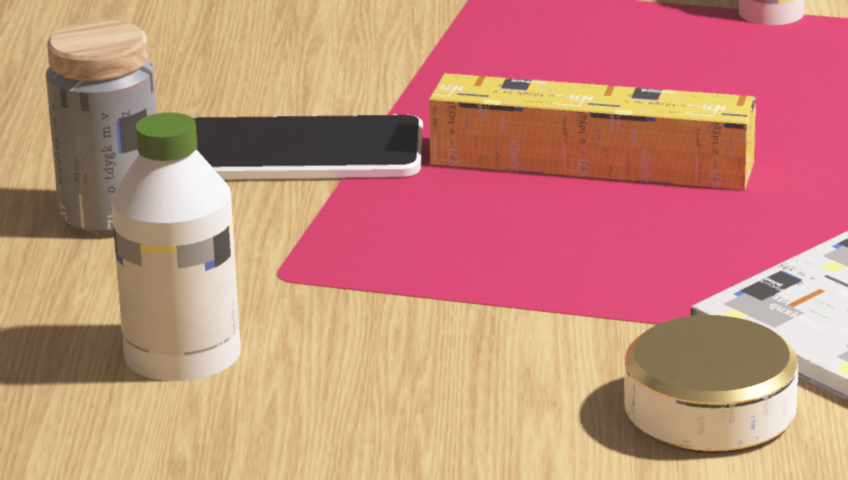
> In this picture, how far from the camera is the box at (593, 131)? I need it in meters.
1.64 m
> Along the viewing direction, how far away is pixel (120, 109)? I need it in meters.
1.57 m
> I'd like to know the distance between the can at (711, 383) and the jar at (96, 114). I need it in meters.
0.40 m
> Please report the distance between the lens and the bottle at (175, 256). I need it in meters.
1.43 m
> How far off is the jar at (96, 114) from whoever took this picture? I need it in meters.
1.57 m
